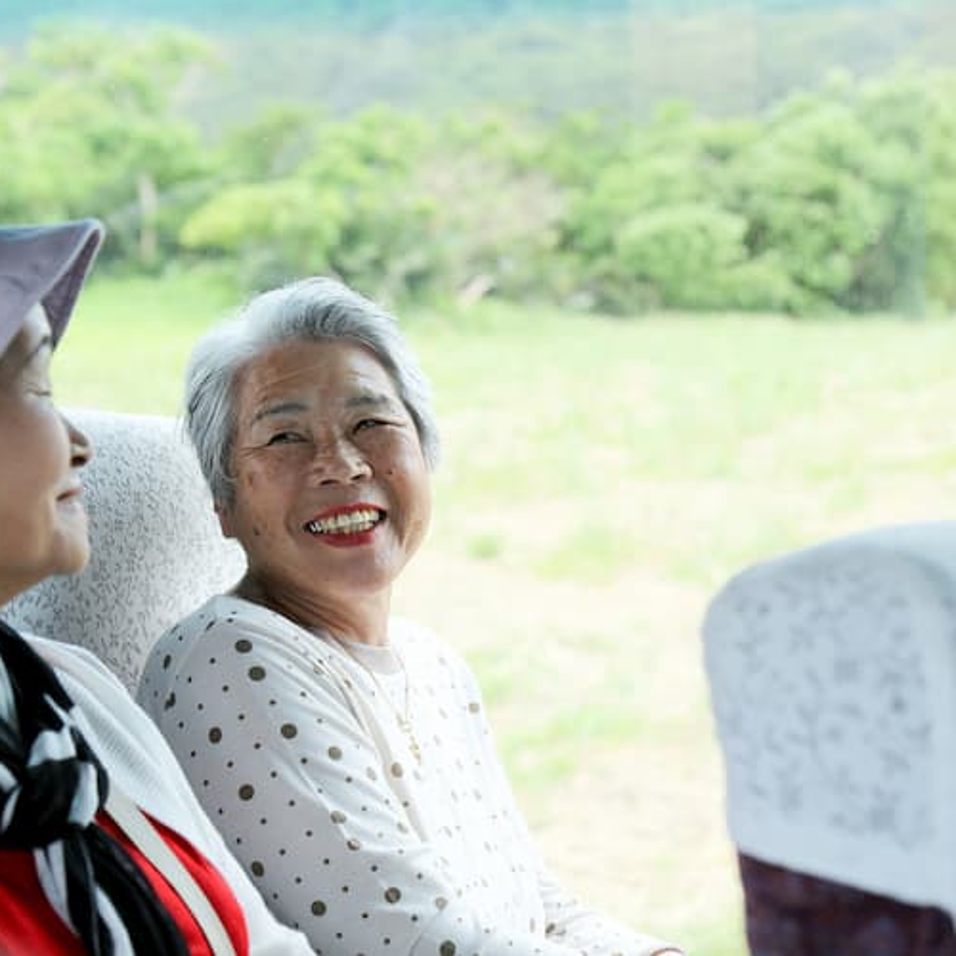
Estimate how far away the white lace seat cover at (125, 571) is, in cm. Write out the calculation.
Edges: (180, 421), (102, 663)
True size ~ 24.7 cm
Size in pixels = sqrt((180 - 102)**2 + (663 - 421)**2) = 254 px
Focal length ~ 1710 px
Depth = focal length * true size / size in pixels = 1710 * 24.7 / 254 = 166.3 cm
